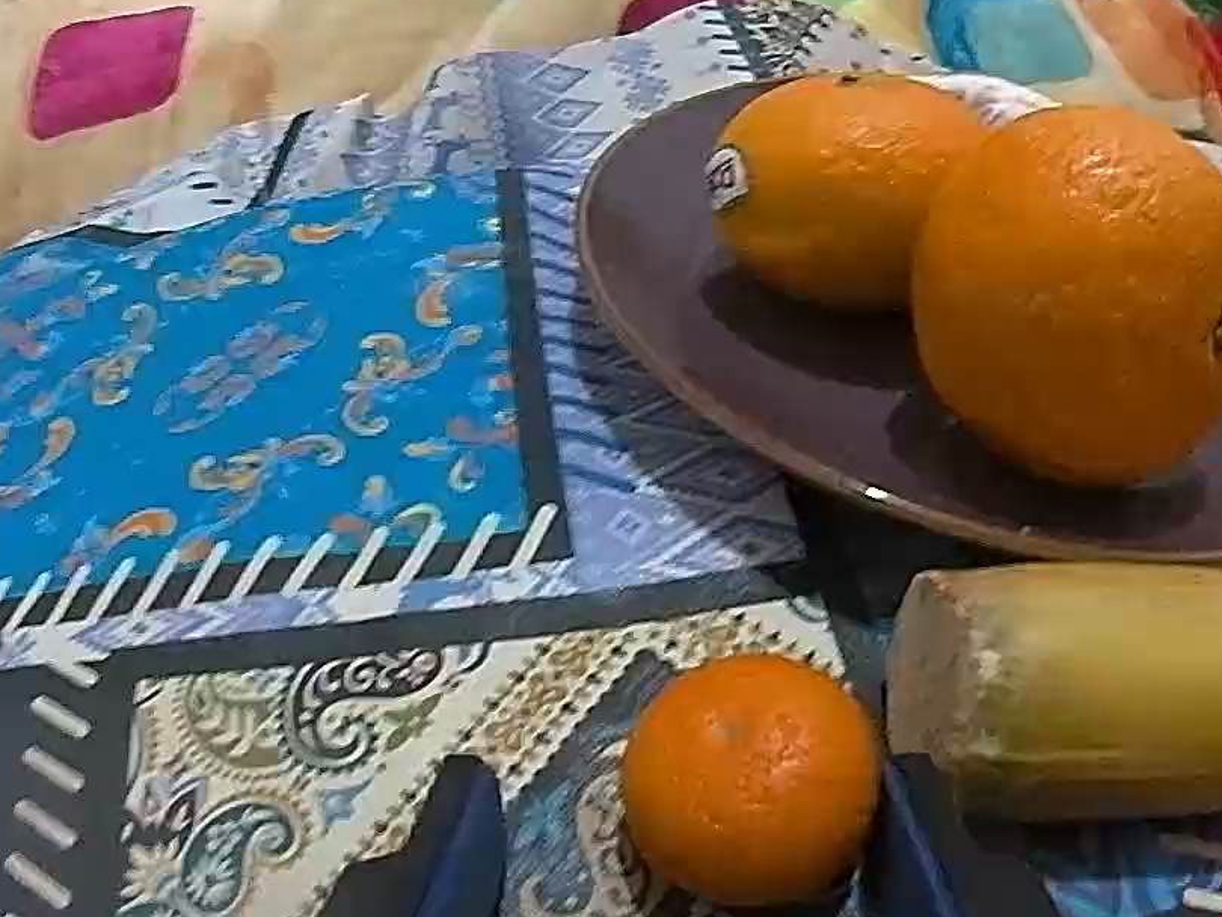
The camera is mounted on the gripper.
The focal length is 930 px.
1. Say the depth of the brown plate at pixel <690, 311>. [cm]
It's about 18.5 centimetres away.
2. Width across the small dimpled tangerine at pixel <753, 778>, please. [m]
The small dimpled tangerine at pixel <753, 778>: about 0.032 metres.
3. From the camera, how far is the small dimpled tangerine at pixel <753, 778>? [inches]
4.2 inches or so.
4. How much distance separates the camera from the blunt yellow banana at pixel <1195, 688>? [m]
Looks like 0.110 metres.
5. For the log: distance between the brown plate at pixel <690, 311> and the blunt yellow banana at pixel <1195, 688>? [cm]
Approximately 12.1 centimetres.
